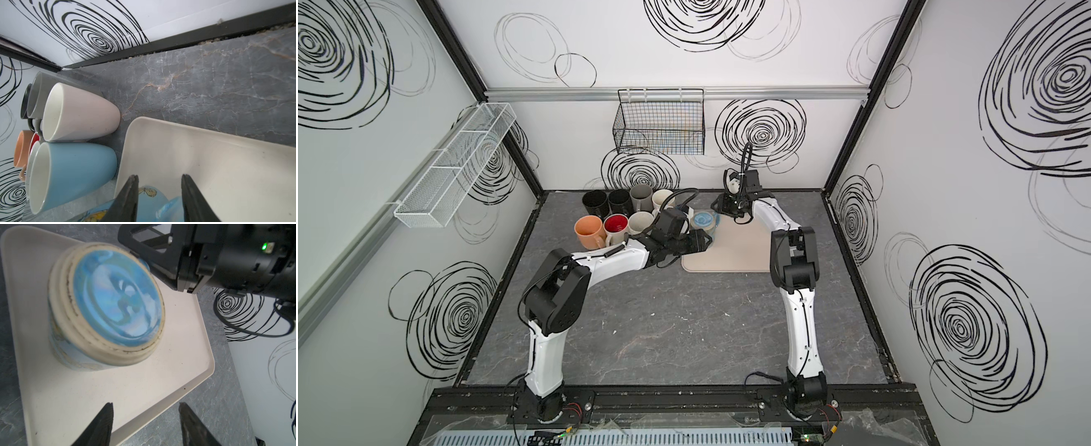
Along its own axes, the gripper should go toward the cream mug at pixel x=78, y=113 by 11.2 cm to the left and 0.6 cm up.
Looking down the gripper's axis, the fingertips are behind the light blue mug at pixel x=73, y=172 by 5.1 cm.
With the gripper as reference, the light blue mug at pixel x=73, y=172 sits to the left.
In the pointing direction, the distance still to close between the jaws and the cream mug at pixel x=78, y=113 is 9.3 cm.
